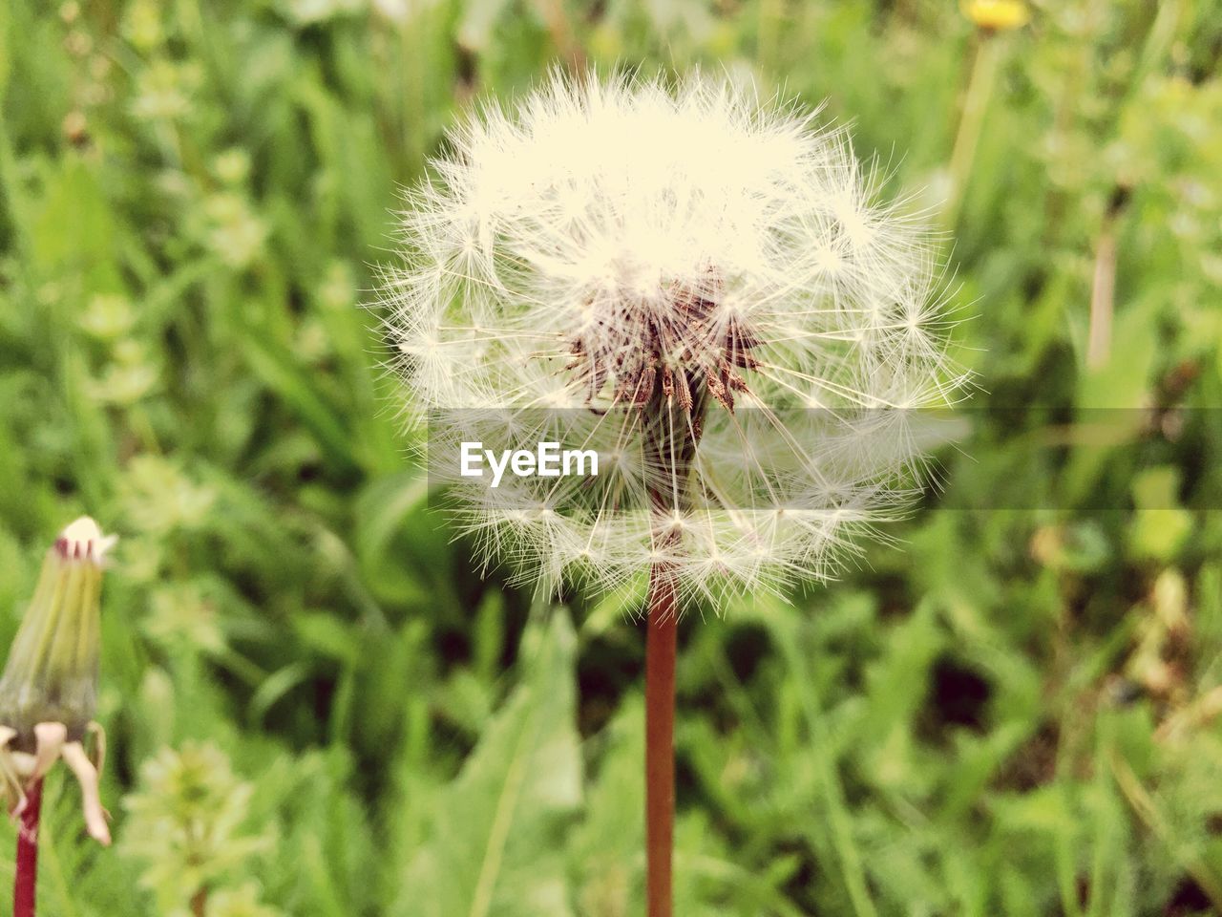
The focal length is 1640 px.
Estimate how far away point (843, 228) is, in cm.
14.3
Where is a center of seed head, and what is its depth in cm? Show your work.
Position in the image: (663, 352)
Edges: (571, 354), (756, 345)
Size in the image = √((756 - 571)² + (354 - 345)²) = 185 px
Actual size ≈ 1.4 cm
Distance = focal length · actual size / size in the image = 1640 · 1.4 / 185 = 12.4 cm
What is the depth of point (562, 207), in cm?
13.5
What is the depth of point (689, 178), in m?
0.14
